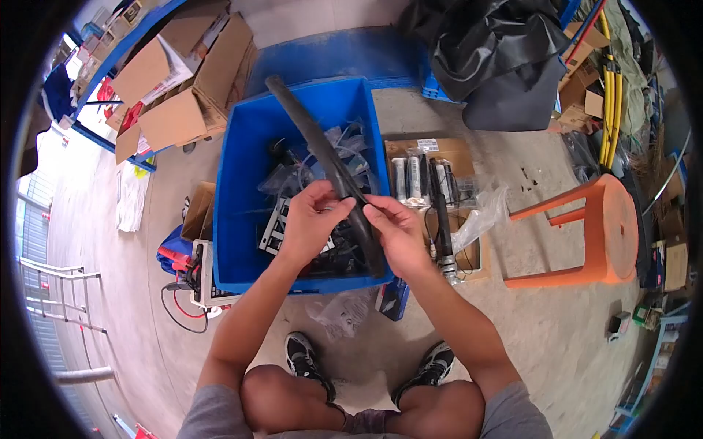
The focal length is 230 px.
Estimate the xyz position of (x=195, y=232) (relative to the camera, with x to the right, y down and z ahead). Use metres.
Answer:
(-0.582, 0.063, 0.654)

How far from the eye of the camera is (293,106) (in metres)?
0.304

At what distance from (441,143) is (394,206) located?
52.9 cm

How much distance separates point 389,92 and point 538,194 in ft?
2.653

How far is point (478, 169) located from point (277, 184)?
0.755 meters

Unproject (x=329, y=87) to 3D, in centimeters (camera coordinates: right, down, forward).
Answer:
(-8.2, -36.1, 56.7)

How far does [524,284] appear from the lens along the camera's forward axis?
26.37 inches

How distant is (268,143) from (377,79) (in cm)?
44.7

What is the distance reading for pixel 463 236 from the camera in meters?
0.602

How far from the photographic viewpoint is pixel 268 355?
25.95 inches

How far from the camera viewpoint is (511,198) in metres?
0.758

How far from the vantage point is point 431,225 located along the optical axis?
0.701 meters

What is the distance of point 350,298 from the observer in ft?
2.072

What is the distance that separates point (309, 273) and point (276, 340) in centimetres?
30.6

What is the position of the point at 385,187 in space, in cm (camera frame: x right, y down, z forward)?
(5.7, -5.8, 47.6)

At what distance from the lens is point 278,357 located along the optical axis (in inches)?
25.92

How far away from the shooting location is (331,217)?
1.074 feet

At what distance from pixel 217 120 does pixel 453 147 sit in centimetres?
83.5
